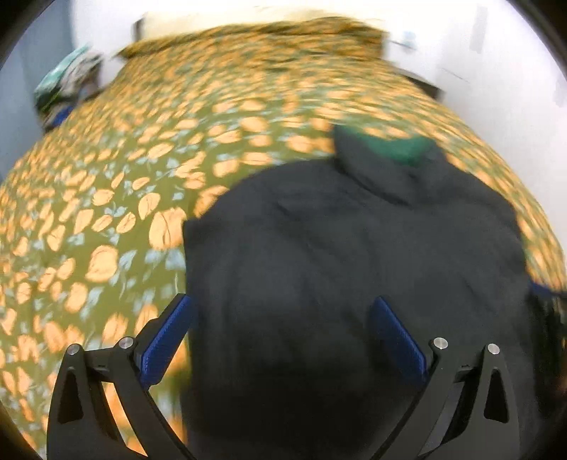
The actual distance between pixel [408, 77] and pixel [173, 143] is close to 145.0 centimetres.
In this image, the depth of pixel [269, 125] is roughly 34.1 centimetres.
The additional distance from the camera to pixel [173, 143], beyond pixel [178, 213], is 9.1 centimetres.
